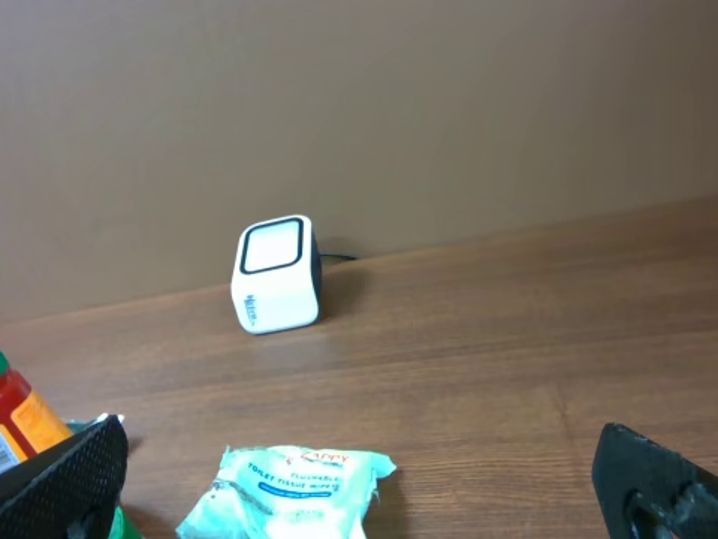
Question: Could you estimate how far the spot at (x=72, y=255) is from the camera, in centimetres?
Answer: Relative to the camera, the spot at (x=72, y=255) sits at a depth of 68.8 centimetres.

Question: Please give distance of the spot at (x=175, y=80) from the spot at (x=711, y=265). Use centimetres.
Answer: The actual distance between the spot at (x=175, y=80) and the spot at (x=711, y=265) is close to 59.4 centimetres.

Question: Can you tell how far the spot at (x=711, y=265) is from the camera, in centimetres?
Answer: Measured from the camera, the spot at (x=711, y=265) is 44.3 centimetres away.

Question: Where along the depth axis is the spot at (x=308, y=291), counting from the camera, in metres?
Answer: The camera sees the spot at (x=308, y=291) at a depth of 0.505 metres.

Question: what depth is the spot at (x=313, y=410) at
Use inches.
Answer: Measured from the camera, the spot at (x=313, y=410) is 15.6 inches away.

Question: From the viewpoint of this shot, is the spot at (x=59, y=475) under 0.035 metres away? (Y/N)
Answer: N.

